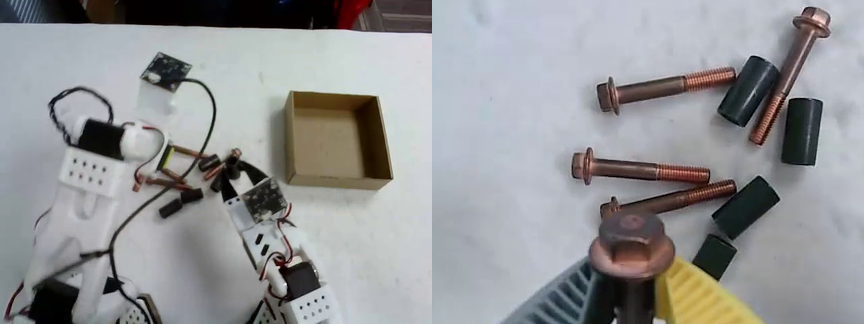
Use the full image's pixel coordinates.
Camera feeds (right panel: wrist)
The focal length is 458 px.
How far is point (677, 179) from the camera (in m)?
0.26
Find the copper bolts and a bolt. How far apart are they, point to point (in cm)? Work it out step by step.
Copper bolts: pixel (642, 169), depth ≈ 25.6 cm
Bolt: pixel (629, 253), depth ≈ 11.1 cm
Offset across the image ≈ 2.7 cm
Depth offset = 25.6 - 11.1 = 14.5 cm
Straight-line distance = sqrt(offset across the image^2 + depth offset^2) = sqrt(2.7^2 + 14.5^2) = 14.7 cm
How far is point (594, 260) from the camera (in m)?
0.11
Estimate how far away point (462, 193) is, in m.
0.27
